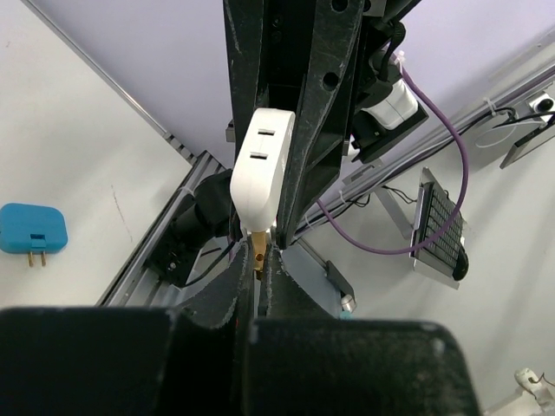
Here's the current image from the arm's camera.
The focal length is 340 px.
[request] Using clock directions with 12 straight ahead, is the blue plug near (31, 229) nearer 9 o'clock or 3 o'clock for someone in front of the camera facing it?
[reply] 3 o'clock
[request] Someone behind the camera is looking at the white plug near (257, 178). Which way should they turn their head to see the blue plug near (31, 229), left or right?
[reply] left
[request] Would the white plug near (257, 178) take up more of the picture if it were relocated to the blue plug near (31, 229)'s position?
[reply] no
